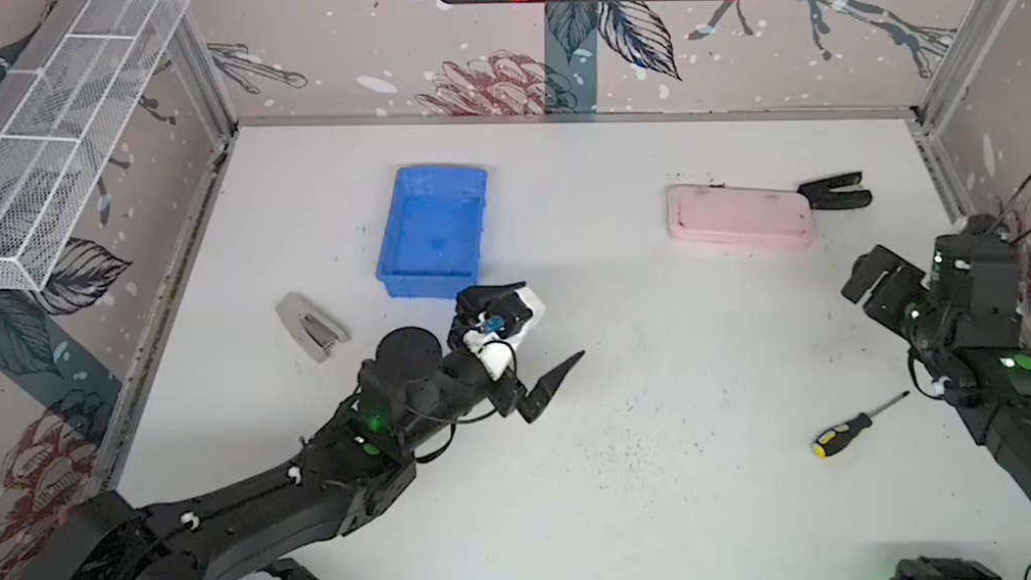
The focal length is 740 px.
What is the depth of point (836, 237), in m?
1.081
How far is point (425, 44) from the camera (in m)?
1.174
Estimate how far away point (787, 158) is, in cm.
127.4
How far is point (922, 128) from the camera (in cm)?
126.2
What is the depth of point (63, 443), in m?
0.867
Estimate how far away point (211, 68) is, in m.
1.198
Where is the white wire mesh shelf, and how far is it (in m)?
(62, 110), 0.814 m
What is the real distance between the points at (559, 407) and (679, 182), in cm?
41.1
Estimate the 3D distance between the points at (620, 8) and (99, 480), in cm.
94.1
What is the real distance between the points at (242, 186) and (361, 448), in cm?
64.0
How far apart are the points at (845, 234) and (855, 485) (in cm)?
36.7
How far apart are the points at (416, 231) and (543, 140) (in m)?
0.286
